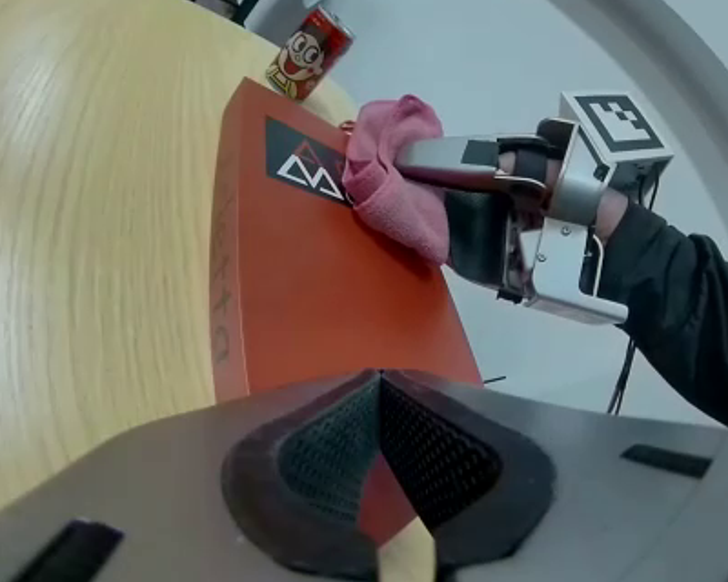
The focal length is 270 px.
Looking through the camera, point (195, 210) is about 5.1 inches away.
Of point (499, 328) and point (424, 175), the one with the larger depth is point (499, 328).
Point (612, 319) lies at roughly 4.9 inches from the camera.
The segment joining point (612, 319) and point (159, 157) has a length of 10.5 inches.
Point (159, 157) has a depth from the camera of 4.7 inches.
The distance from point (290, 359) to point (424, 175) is 5.6 inches.
